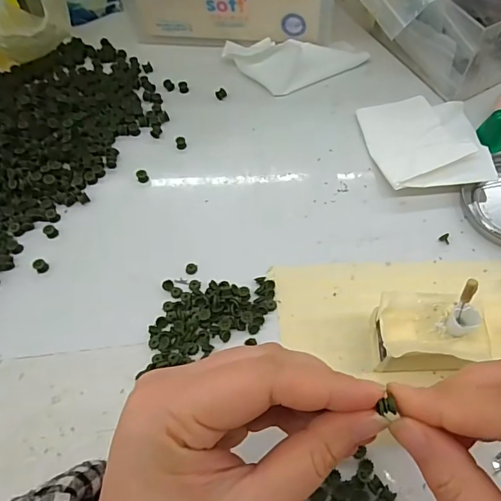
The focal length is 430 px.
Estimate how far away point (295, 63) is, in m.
0.35
